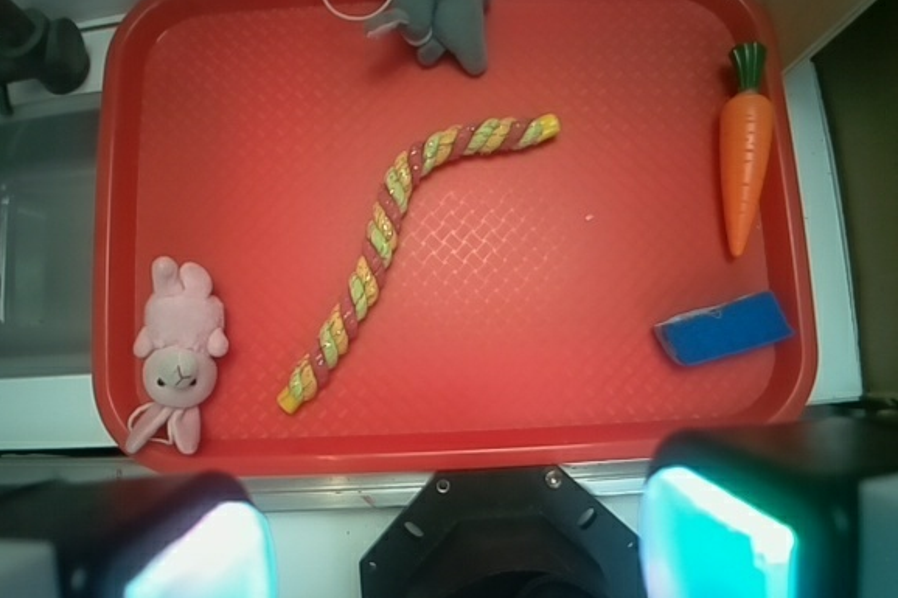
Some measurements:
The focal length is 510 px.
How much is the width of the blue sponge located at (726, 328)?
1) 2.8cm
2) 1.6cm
1
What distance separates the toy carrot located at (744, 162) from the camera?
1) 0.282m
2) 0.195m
1
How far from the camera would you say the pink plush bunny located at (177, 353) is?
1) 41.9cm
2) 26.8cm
2
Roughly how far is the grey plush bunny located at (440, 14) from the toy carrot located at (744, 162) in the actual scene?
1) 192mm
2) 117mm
1
